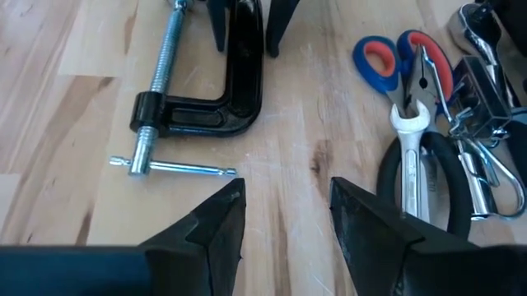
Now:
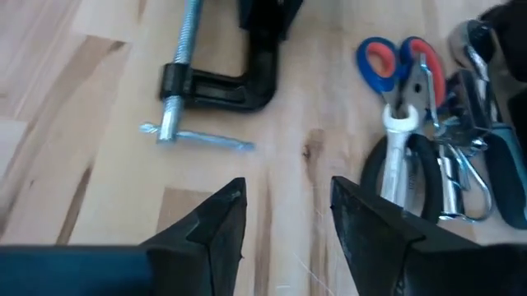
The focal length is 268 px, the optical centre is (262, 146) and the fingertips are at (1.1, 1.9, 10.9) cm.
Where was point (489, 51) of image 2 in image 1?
[493, 34]
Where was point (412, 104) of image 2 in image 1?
[420, 101]
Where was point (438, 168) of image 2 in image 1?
[460, 165]
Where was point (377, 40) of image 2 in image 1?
[373, 39]
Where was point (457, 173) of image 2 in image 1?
[482, 169]
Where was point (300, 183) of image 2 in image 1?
[312, 200]
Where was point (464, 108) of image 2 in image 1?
[476, 97]
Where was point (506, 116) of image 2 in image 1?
[523, 99]
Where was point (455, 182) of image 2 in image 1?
[481, 179]
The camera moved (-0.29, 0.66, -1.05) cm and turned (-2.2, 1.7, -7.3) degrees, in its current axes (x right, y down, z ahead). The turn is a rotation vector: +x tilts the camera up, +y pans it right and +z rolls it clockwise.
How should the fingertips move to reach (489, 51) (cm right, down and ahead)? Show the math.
Match in image 1: (493, 34)
Lens distortion: small
With the camera's turn undone = (493, 34) rotated by (2.2, -1.7, 7.3) degrees = (495, 54)
Shift in x = 495 − 489 = 6 px, too small to triangulate
Depth by eye ≈ 24.9 cm
Right of the camera ≈ 21.4 cm
Down from the camera ≈ -9.0 cm
From the fingertips = (right, down, depth) − fingertips = (21.4, -9.0, 24.9) − (1.1, 1.9, 10.9) = (20.3, -10.9, 14.0) cm
Would closing now pinch that exact spot? no
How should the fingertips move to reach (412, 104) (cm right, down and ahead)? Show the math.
Match in image 1: (420, 101)
Lens distortion: small
With the camera's turn undone = (420, 101) rotated by (2.2, -1.7, 7.3) degrees = (415, 111)
Shift in y = 111 − 104 = 7 px, too small to triangulate
Depth by eye ≈ 20.4 cm
Right of the camera = (x − centre x) × depth ÷ focal length = (412 − 262) × 20.4 ÷ 268 = 11.4 cm
Down from the camera = (y − centre y) × depth ÷ focal length = (104 − 146) × 20.4 ÷ 268 = -3.2 cm
From the fingertips = (right, down, depth) − fingertips = (11.4, -3.2, 20.4) − (1.1, 1.9, 10.9) = (10.3, -5.1, 9.5) cm
Would closing now pinch that exact spot? no
